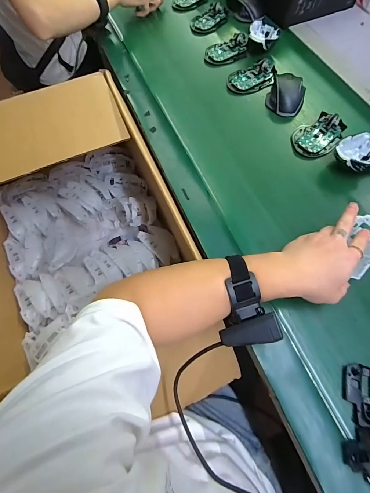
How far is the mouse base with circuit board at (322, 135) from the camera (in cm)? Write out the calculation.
Endpoints: (295, 152), (342, 120)
True size ≈ 11.0 cm
Size in the image = √((342 - 295)² + (152 - 120)²) = 57 px
Focal length ≈ 280 px
Depth = focal length · true size / size in the image = 280 · 11.0 / 57 = 54.0 cm
